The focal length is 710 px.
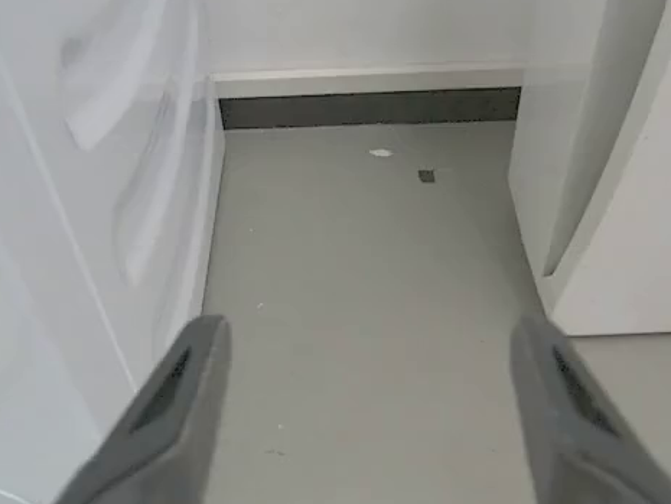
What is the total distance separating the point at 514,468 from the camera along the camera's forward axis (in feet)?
1.683

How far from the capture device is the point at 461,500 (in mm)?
497

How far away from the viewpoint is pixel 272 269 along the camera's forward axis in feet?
2.233

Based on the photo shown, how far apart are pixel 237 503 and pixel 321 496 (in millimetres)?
61

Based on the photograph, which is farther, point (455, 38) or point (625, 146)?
point (455, 38)

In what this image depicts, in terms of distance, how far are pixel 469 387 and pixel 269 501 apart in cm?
18.3

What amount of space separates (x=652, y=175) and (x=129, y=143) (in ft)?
1.071

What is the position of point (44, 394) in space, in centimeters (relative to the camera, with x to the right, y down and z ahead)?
(-13.4, 6.6, 32.7)

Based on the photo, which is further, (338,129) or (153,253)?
(338,129)

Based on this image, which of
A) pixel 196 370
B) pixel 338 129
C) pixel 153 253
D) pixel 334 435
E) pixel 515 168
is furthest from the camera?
pixel 338 129

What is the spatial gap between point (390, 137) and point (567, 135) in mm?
344

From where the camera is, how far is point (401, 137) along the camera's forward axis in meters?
0.823

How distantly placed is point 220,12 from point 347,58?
0.142 m

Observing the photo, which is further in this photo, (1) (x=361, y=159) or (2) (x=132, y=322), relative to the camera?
(1) (x=361, y=159)

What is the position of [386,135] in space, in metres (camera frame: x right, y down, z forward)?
(0.059, -0.135, 0.830)

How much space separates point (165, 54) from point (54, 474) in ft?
1.045

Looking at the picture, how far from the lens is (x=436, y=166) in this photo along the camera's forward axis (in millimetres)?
780

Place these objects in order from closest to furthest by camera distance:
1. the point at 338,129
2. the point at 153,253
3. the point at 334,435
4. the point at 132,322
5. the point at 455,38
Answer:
the point at 132,322 → the point at 153,253 → the point at 334,435 → the point at 455,38 → the point at 338,129

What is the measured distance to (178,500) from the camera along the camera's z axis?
85 millimetres

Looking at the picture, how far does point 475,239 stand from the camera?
0.691m

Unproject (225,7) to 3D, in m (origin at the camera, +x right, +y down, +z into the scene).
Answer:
(-0.113, -0.253, 0.759)

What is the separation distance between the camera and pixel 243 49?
792 mm

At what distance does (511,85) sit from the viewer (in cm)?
79.9
